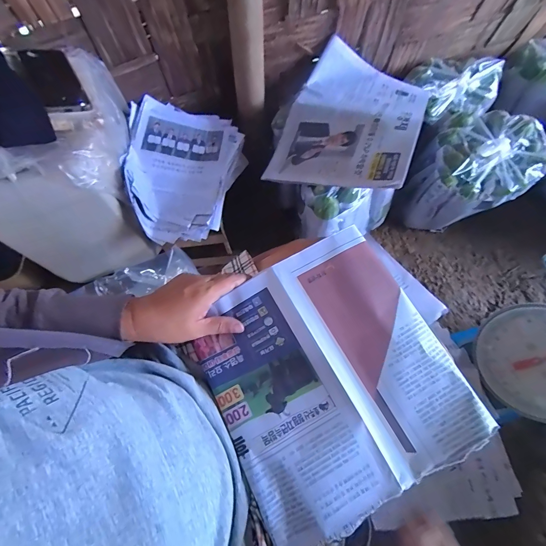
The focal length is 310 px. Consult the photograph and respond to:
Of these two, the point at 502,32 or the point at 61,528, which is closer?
the point at 61,528

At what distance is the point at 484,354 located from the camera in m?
0.640

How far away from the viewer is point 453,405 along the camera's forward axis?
333 mm

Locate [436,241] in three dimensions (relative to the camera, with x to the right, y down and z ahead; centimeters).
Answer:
(43.6, -8.3, 81.8)

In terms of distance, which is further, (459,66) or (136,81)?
(459,66)

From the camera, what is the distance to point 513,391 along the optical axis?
60.4 centimetres

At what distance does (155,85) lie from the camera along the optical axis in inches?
26.99

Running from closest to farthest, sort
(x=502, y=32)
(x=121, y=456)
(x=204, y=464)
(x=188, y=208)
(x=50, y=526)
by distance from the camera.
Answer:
(x=50, y=526), (x=121, y=456), (x=204, y=464), (x=188, y=208), (x=502, y=32)

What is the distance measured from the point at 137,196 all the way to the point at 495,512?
897mm

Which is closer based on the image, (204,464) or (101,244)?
(204,464)

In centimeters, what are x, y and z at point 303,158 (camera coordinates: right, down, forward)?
(6.2, -23.2, 62.1)

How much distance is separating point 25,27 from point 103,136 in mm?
239

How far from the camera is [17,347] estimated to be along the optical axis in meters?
0.217

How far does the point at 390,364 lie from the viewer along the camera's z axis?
34.6 centimetres

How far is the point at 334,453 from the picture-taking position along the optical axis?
12.52 inches

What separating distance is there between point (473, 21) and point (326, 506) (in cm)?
103.2

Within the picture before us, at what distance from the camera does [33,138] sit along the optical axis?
0.477 metres

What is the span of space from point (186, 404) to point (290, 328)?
14.0 centimetres

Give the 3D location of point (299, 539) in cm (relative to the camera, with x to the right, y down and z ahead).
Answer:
(2.6, 26.3, 30.3)

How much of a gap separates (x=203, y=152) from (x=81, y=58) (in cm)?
27.5

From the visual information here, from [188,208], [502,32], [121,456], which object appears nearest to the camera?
[121,456]

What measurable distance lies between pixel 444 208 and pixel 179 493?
0.745 meters

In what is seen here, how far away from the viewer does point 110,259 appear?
2.323 ft
